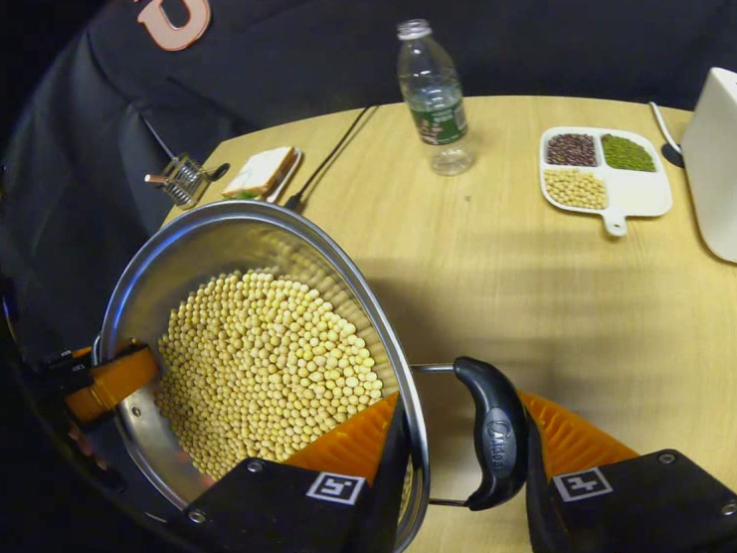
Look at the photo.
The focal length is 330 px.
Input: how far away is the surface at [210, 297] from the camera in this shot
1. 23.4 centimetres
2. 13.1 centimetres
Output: 1
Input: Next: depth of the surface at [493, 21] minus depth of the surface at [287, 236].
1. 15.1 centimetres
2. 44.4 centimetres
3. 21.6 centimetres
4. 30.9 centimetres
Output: 1
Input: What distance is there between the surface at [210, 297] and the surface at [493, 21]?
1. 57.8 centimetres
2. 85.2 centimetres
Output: 1
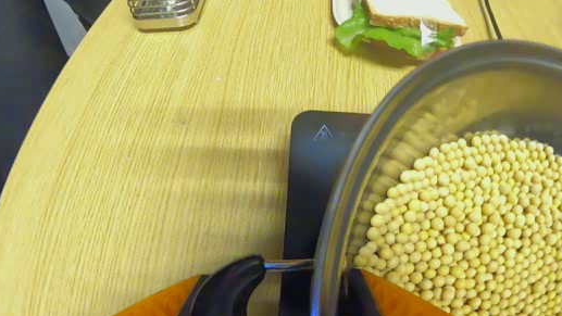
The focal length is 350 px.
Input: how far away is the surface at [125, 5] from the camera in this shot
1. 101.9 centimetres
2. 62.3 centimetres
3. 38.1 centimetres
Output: 3
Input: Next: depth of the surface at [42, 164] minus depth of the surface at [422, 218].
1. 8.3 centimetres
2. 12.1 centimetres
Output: 1
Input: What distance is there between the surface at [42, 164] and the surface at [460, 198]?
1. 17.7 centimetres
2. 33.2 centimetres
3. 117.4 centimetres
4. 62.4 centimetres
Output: 2
